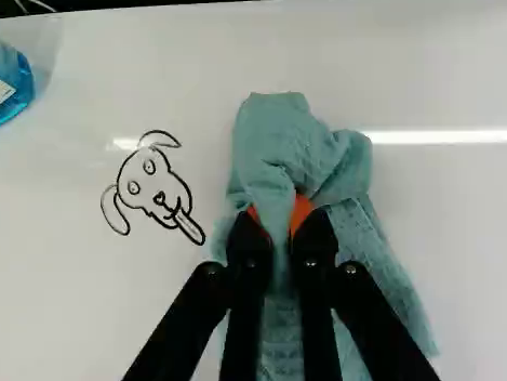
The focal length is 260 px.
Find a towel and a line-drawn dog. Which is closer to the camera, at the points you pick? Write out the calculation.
Towel: at (287, 153), depth ≈ 15.9 cm
Line-drawn dog: at (147, 185), depth ≈ 22.2 cm
Compare the depths: 15.9 < 22.2
Closer: towel
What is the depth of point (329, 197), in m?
0.171
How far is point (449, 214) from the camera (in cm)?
21.5
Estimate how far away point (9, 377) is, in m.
0.180
